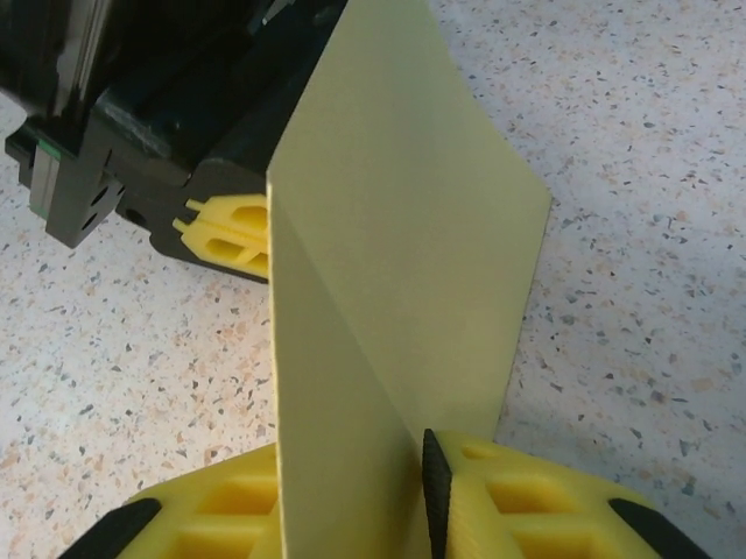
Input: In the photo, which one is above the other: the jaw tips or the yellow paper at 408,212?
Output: The yellow paper at 408,212
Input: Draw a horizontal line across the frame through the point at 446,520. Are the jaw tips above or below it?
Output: Above
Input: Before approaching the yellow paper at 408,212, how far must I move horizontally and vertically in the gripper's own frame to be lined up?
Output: Right 0.006 m, then up 0.042 m
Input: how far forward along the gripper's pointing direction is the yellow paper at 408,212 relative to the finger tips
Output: 0.030 m
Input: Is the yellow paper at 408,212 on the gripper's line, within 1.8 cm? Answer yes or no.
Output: No
